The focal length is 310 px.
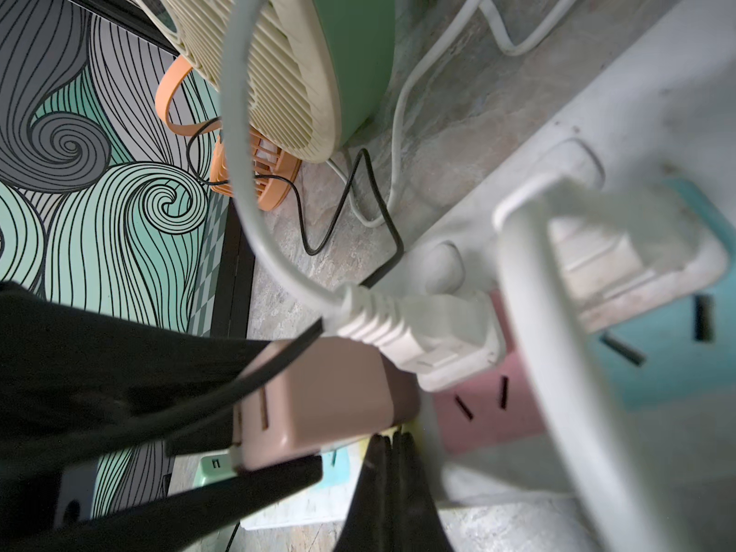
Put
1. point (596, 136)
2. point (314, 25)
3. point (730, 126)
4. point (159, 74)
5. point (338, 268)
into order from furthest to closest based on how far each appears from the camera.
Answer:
1. point (159, 74)
2. point (338, 268)
3. point (314, 25)
4. point (596, 136)
5. point (730, 126)

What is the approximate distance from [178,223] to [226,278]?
0.314 m

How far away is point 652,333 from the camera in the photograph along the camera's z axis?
6.2 cm

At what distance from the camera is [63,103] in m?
0.514

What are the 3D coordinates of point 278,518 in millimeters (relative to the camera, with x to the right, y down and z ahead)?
(-52, 133, 188)

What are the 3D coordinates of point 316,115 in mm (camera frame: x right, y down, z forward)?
(-26, -78, 162)

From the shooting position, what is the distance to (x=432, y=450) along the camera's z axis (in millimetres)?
106

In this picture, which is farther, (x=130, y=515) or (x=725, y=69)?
(x=130, y=515)

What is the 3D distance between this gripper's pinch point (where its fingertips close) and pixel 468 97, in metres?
0.149

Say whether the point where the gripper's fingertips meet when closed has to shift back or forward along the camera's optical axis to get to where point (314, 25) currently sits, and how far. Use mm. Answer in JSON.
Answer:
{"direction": "forward", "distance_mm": 22}

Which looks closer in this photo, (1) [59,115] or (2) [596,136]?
(2) [596,136]

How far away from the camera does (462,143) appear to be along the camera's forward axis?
0.487ft

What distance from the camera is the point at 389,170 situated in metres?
0.197

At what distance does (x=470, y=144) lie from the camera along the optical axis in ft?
0.470

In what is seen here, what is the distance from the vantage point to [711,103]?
0.059m

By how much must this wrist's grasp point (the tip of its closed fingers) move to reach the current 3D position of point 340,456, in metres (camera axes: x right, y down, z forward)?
(-0.018, 0.028, 0.050)

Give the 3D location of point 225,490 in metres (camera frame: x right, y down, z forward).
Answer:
(-0.042, 0.060, 0.097)

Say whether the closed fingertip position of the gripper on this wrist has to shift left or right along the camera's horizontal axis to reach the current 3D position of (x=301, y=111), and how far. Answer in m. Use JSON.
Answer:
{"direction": "left", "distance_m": 0.042}

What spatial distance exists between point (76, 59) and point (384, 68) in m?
0.633

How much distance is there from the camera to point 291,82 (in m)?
0.152

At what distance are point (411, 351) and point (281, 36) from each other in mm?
132

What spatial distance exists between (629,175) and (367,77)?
128 millimetres

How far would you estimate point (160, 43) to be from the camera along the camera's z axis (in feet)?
1.843

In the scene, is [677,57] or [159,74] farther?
[159,74]

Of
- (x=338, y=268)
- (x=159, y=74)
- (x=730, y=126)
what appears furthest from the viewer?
(x=159, y=74)

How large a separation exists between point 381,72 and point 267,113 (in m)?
0.077
